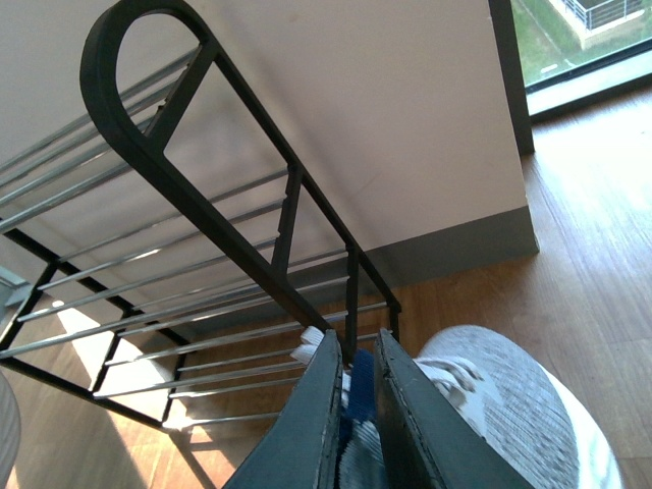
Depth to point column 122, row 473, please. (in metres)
0.783 m.
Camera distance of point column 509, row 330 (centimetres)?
60.1 cm.
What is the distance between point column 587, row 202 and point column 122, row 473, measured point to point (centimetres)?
99.1 cm.
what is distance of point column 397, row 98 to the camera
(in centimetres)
42.8 cm.
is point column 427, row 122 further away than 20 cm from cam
Yes.
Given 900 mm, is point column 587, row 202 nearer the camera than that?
Yes.
